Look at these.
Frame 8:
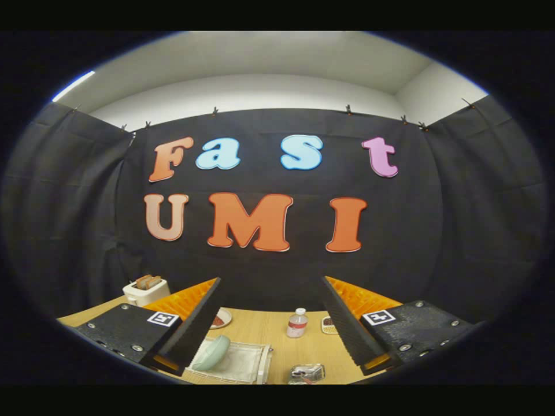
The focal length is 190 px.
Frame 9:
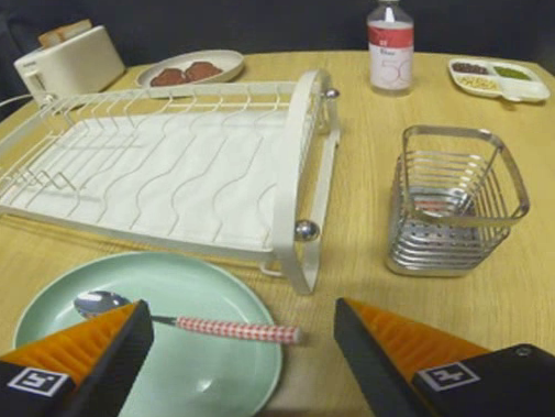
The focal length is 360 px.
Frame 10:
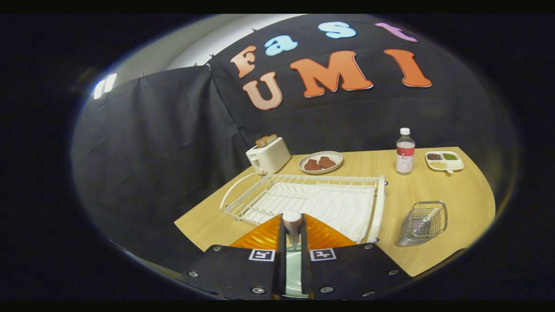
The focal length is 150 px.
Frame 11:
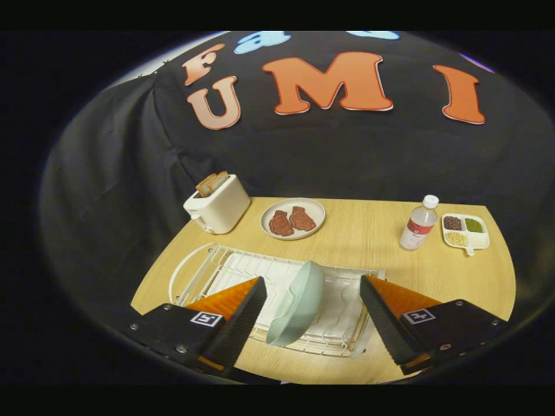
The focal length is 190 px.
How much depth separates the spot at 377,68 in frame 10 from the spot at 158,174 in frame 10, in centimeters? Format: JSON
{"result_cm": 38.4}
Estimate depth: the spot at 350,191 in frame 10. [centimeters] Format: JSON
{"result_cm": 41.0}
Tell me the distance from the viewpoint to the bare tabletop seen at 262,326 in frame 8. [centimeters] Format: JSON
{"result_cm": 63.5}
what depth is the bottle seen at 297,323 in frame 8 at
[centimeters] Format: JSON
{"result_cm": 50.4}
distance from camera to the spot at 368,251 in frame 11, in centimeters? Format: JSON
{"result_cm": 42.9}
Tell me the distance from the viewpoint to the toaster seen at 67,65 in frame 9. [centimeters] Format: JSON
{"result_cm": 53.5}
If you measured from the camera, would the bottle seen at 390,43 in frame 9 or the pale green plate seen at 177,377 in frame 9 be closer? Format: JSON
{"result": "pale green plate"}
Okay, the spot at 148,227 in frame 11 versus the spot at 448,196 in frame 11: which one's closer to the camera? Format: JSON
{"result": "spot at 448,196 in frame 11"}
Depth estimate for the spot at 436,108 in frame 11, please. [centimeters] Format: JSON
{"result_cm": 30.6}
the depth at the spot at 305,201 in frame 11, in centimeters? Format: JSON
{"result_cm": 64.0}
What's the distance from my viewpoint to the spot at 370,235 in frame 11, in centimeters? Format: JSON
{"result_cm": 46.9}
